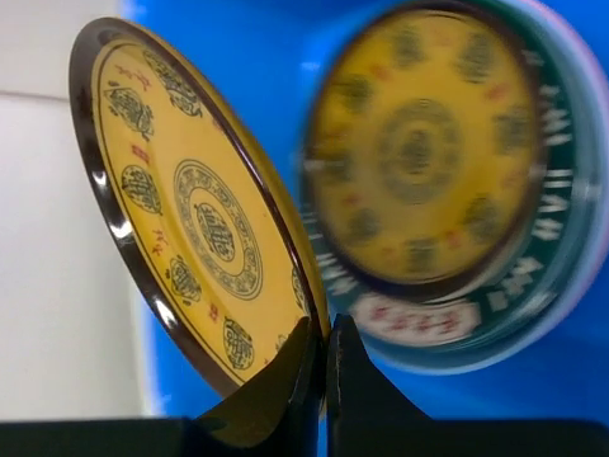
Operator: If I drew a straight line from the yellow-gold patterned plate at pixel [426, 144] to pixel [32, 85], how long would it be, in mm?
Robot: My estimate is 599 mm.
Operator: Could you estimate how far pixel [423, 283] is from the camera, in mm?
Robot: Looks like 256 mm.
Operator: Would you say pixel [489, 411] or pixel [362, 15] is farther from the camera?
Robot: Pixel [362, 15].
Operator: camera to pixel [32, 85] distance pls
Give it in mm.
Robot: Depth: 674 mm.
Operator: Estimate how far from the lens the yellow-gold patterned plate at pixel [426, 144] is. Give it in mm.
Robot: Close to 257 mm.
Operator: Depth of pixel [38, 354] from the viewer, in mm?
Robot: It's 694 mm away.
